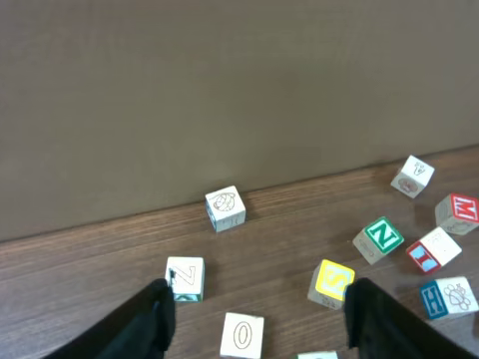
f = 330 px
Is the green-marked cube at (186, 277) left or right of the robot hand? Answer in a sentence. To center on the green-marked cube at (186, 277), the arm must translate left.
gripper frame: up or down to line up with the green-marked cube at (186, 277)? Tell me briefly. It's down in the gripper's frame.
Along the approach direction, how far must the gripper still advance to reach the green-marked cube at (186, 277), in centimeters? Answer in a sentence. The axial distance from the jaws to the green-marked cube at (186, 277) is 13.0 centimeters.
